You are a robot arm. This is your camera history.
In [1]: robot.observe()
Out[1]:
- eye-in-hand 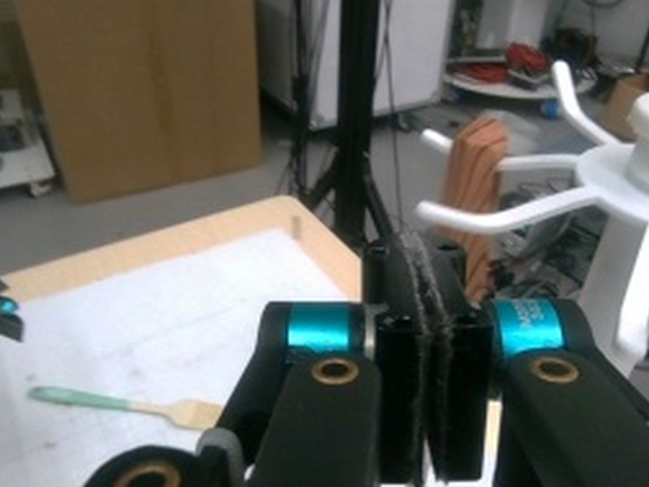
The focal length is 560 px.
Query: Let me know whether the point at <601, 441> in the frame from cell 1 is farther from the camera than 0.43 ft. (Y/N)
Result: N
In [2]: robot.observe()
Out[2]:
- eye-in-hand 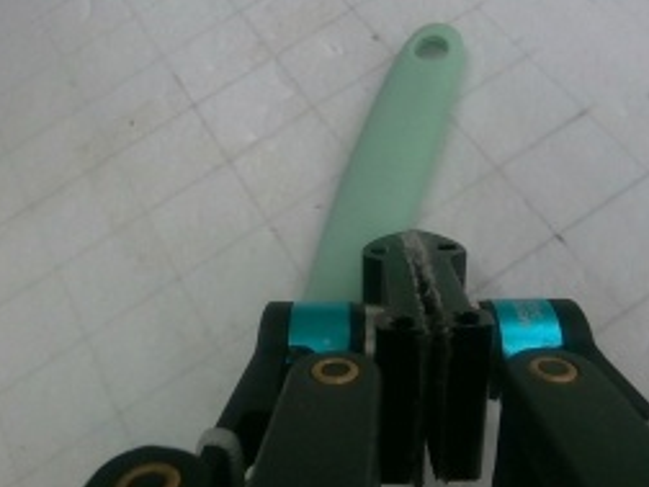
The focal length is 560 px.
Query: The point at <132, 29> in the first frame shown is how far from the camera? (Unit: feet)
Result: Around 6.0 ft
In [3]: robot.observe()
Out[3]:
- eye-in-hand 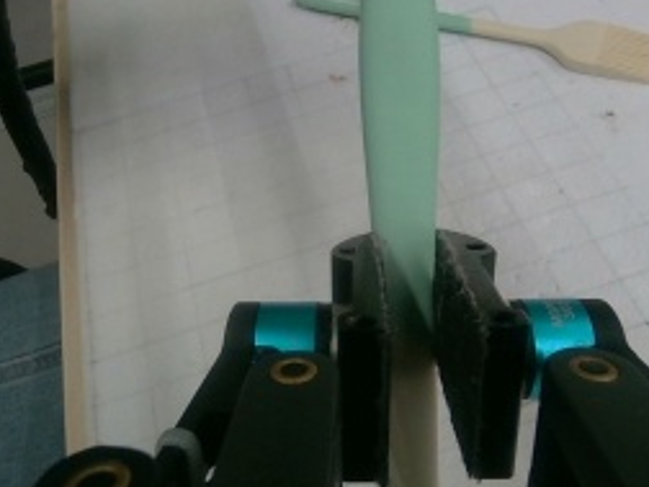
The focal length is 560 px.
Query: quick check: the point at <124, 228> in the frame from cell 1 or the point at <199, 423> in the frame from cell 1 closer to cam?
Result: The point at <199, 423> in the frame from cell 1
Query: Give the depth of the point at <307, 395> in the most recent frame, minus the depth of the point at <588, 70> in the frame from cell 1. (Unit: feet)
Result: -9.7 ft
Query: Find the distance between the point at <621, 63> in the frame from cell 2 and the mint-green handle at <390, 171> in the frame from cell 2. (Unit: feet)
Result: Around 0.2 ft
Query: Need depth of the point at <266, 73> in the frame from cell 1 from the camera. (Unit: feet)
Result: Around 8.4 ft
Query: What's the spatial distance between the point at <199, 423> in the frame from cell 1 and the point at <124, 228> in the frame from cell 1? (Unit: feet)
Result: Around 4.9 ft
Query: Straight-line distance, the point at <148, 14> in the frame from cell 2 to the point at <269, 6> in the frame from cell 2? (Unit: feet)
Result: Around 0.1 ft
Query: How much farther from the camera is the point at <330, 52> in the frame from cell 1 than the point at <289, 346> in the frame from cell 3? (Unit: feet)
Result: 6.6 ft
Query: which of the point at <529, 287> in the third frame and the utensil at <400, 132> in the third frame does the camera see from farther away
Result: The point at <529, 287> in the third frame
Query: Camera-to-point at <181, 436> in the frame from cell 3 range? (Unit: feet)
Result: Around 0.2 ft
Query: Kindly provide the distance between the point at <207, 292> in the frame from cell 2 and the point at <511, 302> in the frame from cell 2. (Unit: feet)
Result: Around 0.2 ft
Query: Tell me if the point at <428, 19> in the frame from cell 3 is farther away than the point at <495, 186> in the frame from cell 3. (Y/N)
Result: N
